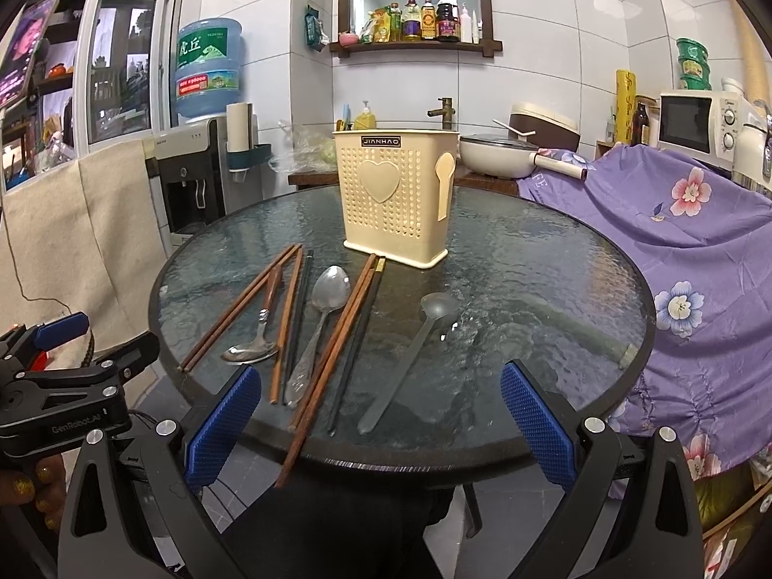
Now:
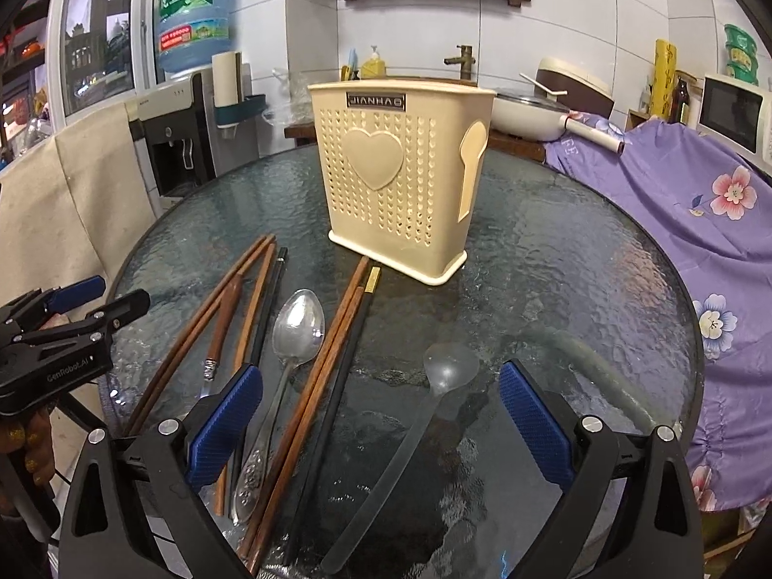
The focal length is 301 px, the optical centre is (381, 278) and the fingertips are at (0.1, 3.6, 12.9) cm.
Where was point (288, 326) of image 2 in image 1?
[326, 284]
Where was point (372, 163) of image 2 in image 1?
[378, 183]
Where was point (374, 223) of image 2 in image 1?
[379, 227]
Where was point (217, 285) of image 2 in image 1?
[261, 272]
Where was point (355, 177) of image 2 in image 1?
[366, 195]
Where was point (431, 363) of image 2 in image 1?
[426, 304]
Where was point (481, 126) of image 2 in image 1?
[449, 155]
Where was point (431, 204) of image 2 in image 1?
[419, 208]
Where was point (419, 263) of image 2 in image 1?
[413, 253]
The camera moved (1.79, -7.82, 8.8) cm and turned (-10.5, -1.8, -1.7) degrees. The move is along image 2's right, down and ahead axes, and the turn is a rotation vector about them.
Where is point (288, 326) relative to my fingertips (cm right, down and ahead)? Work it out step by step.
In image 1: (326, 284)
Lens distortion: small
Corrected for the turn = (326, 284) rotated by (10.5, 1.8, 1.7) degrees = (336, 227)
Disparity in y = 227 − 326 = -99 px
Pixels from centre = 227 − 278 = -51 px
Depth = (focal length × move down − pixels from centre × move ahead) ÷ disparity = (301 × (-7.82) − (-51) × 8.8) ÷ (-99) = (-2353.82 − (-448.8)) ÷ (-99) = -1905.02 ÷ (-99) = 19.2 cm
Right of the camera ≈ -6.2 cm
Down from the camera ≈ 3.2 cm
From the fingertips = (right, down, depth) − fingertips = (-6.2, 3.2, 19.2) − (0.1, 3.6, 12.9) = (-6.3, -0.4, 6.3) cm
Is that point where the fingertips would close? no
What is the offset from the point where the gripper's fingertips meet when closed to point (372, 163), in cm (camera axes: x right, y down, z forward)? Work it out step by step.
In image 1: (378, 183)
Lens distortion: small
Corrected for the turn = (378, 183) rotated by (10.5, 1.8, 1.7) degrees = (392, 118)
Disparity in y = 118 − 163 = -45 px
Pixels from centre = 118 − 278 = -160 px
Depth = (focal length × move down − pixels from centre × move ahead) ÷ disparity = (301 × (-7.82) − (-160) × 8.8) ÷ (-45) = (-2353.82 − (-1408)) ÷ (-45) = -945.82 ÷ (-45) = 21.0 cm
Right of the camera ≈ -0.7 cm
Down from the camera ≈ -8.3 cm
From the fingertips = (right, down, depth) − fingertips = (-0.7, -8.3, 21.0) − (0.1, 3.6, 12.9) = (-0.8, -11.9, 8.1) cm
Is that point where the fingertips would close? no
